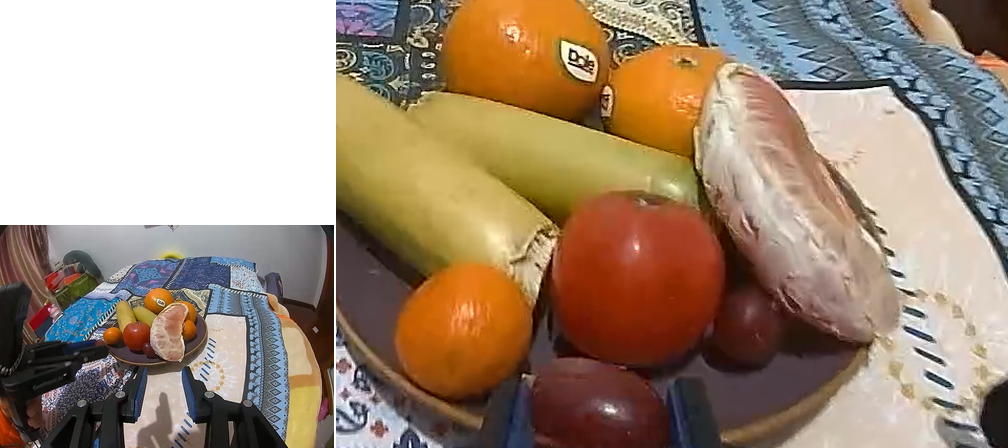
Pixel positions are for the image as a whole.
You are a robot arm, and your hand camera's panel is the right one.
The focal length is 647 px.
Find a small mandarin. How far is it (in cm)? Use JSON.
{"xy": [463, 329], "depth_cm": 14.4}
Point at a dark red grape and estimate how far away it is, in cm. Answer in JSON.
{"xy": [599, 410], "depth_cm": 11.5}
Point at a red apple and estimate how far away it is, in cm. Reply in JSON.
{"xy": [639, 279], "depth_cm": 15.7}
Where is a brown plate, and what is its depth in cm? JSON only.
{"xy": [797, 403], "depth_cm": 15.7}
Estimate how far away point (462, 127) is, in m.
0.207
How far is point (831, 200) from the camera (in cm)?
17.9
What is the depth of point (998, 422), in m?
0.119
